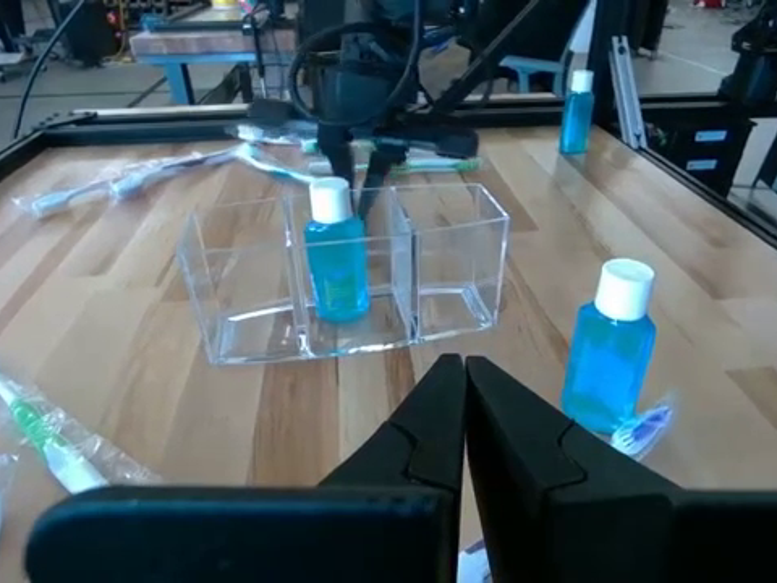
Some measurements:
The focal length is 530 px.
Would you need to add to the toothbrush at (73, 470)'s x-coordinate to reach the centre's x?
yes
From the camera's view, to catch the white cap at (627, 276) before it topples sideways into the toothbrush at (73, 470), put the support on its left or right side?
left
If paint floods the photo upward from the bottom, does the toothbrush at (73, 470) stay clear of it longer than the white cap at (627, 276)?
no
